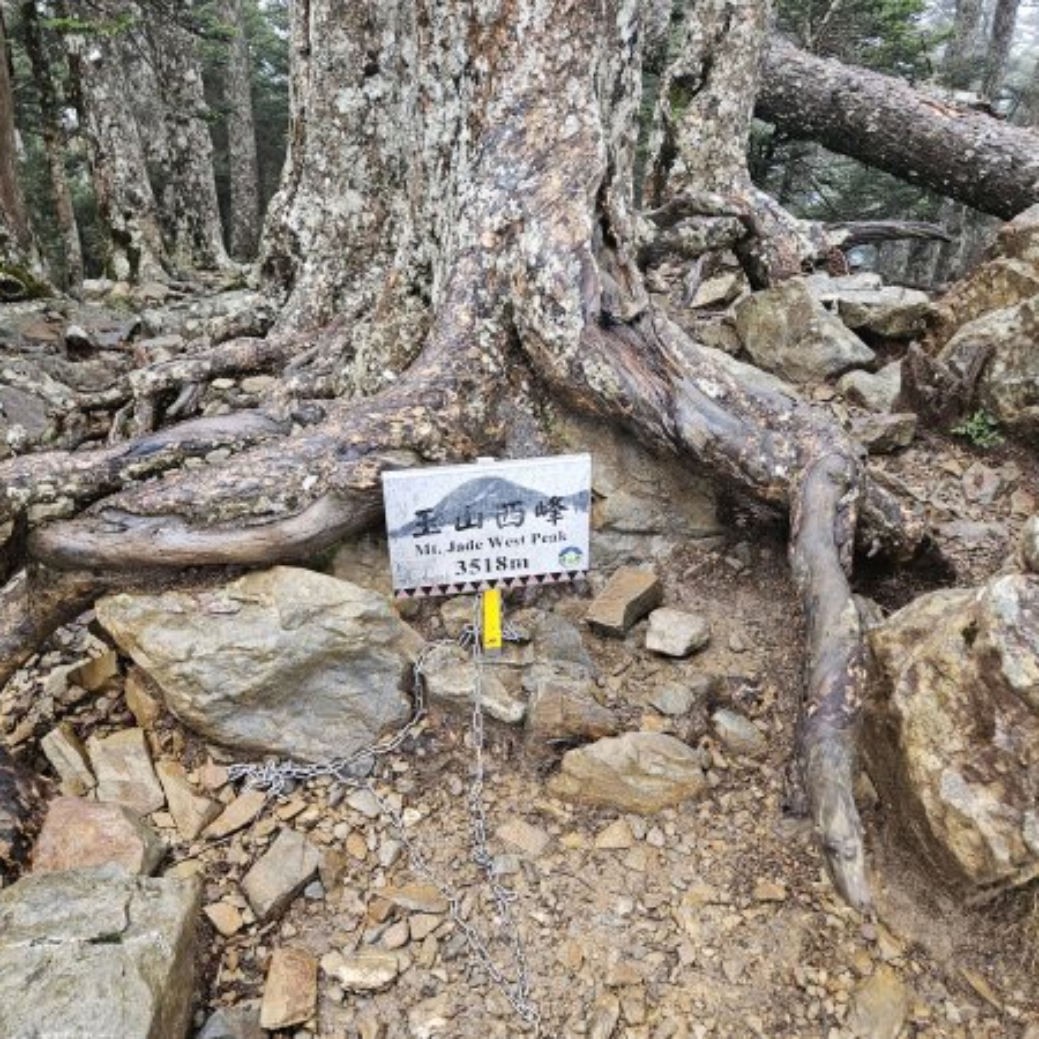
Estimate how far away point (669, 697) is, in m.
3.191
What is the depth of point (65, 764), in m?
3.135
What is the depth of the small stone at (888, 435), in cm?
437.1
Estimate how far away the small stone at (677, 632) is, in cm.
338.7
